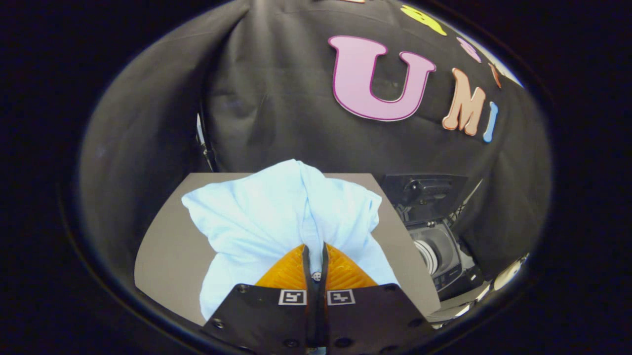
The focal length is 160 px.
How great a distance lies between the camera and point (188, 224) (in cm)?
16.9

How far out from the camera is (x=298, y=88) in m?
0.34

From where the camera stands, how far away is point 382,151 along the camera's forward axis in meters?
0.49

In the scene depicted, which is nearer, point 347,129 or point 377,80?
point 377,80

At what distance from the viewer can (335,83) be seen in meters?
0.33

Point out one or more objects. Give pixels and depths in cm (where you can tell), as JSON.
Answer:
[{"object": "bench", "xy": [168, 246]}, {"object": "washer", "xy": [436, 246], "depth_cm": 43.8}, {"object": "shirt", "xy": [276, 217]}]

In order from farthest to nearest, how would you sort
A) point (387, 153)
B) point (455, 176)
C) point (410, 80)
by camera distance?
point (387, 153) → point (455, 176) → point (410, 80)

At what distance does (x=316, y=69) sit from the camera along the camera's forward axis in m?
0.30

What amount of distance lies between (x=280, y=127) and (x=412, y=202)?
0.43 meters

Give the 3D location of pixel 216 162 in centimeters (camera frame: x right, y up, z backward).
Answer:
(-29.5, 7.1, -39.2)

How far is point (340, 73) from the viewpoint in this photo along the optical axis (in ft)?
1.02

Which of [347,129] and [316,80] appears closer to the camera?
[316,80]

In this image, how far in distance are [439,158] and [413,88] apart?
348 millimetres

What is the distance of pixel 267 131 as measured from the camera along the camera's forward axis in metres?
0.39

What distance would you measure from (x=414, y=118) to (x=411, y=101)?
6.4cm

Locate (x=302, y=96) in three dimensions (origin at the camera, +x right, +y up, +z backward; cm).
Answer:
(-4.3, 25.6, -35.3)

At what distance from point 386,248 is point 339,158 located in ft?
1.25

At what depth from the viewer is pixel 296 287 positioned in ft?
0.25
